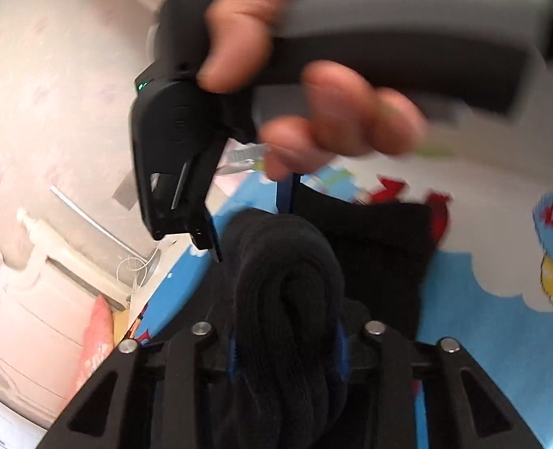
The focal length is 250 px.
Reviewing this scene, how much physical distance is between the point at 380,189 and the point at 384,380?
0.734 ft

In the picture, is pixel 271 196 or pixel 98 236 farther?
pixel 98 236

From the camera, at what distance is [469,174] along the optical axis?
177mm

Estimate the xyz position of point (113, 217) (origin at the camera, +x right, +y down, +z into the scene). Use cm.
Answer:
(-58.0, -2.3, 75.5)

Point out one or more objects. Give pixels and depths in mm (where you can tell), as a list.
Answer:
- bed cover (475, 318): 118 mm
- black pants (287, 277)

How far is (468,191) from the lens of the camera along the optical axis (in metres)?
0.170

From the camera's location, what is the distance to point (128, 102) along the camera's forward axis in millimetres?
655

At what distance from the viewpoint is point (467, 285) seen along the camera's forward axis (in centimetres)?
13.5

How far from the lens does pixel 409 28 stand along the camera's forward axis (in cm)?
4.0

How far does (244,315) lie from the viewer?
84mm

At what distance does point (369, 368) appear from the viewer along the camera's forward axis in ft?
0.209

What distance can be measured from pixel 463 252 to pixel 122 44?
1.002 meters

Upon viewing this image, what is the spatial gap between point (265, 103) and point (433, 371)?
0.111m

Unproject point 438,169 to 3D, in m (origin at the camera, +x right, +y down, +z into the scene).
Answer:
(0.158, -0.054, 0.206)

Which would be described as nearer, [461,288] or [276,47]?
[276,47]

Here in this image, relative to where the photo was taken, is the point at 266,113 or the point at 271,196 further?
the point at 271,196

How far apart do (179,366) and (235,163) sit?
22.49 inches

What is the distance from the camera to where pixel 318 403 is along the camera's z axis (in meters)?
0.082
